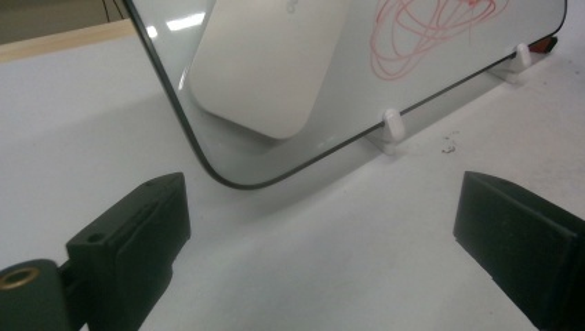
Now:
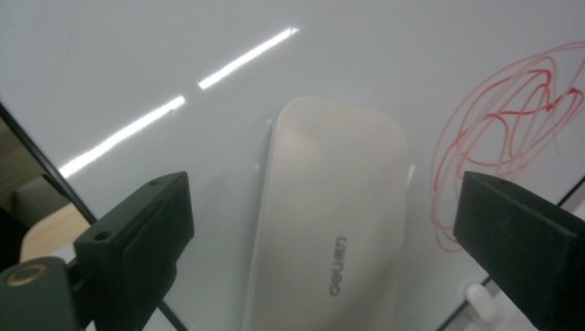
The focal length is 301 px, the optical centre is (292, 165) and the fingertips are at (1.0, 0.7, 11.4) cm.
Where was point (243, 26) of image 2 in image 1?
out of view
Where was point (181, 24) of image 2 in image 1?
out of view
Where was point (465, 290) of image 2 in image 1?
[384, 112]
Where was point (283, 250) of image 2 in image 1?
out of view
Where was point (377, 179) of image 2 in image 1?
out of view
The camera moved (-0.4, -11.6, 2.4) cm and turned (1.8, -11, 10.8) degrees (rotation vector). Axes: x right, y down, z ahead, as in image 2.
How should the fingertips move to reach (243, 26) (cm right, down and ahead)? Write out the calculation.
Same point in image 1: out of view, so can't triangulate
Depth ≈ 13.8 cm
Right of the camera = (x - centre x) * depth / focal length = (243 - 292) * 13.8 / 301 = -2.2 cm
Down from the camera = (y - centre y) * depth / focal length = (26 - 165) * 13.8 / 301 = -6.4 cm
From the fingertips = (right, down, depth) - fingertips = (-2.2, -6.4, 13.8) - (1.0, 0.7, 11.4) = (-3.2, -7.1, 2.4) cm
Between the fingers? no
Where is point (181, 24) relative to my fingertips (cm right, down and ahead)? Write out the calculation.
Same point in image 1: out of view, so can't triangulate
Depth ≈ 13.1 cm
Right of the camera = (x - centre x) * depth / focal length = (181 - 292) * 13.1 / 301 = -4.8 cm
Down from the camera = (y - centre y) * depth / focal length = (24 - 165) * 13.1 / 301 = -6.1 cm
From the fingertips = (right, down, depth) - fingertips = (-4.8, -6.1, 13.1) - (1.0, 0.7, 11.4) = (-5.8, -6.8, 1.7) cm
Between the fingers? no
